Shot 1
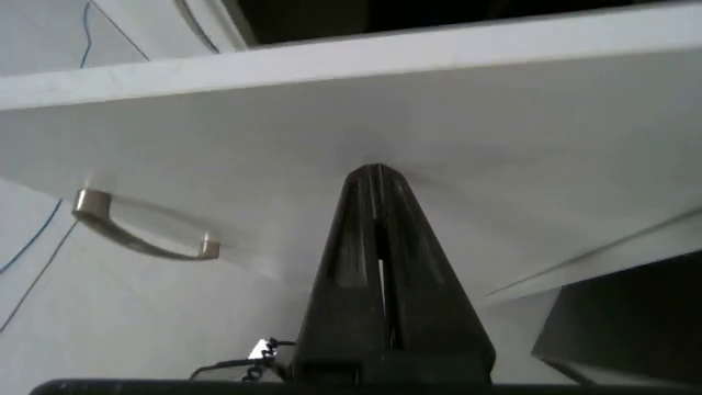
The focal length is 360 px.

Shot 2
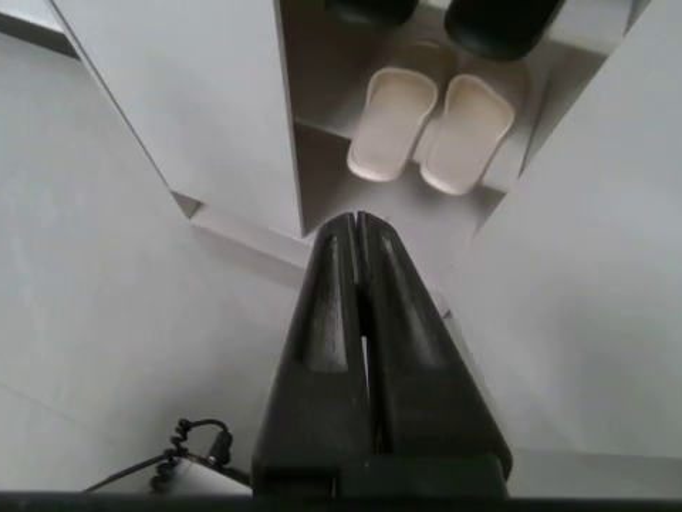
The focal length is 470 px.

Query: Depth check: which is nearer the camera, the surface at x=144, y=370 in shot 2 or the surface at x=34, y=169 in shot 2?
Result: surface at x=144, y=370 in shot 2
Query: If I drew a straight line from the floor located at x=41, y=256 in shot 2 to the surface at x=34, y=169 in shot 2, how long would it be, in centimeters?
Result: 22.5
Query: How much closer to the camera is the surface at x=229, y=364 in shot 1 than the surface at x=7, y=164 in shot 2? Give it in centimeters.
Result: 17.6
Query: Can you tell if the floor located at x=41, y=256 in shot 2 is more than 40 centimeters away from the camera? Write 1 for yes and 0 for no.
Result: 1
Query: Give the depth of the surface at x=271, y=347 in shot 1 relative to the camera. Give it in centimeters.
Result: 88.3
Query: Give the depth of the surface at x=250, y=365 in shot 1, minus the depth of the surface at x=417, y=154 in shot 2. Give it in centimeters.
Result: 25.2
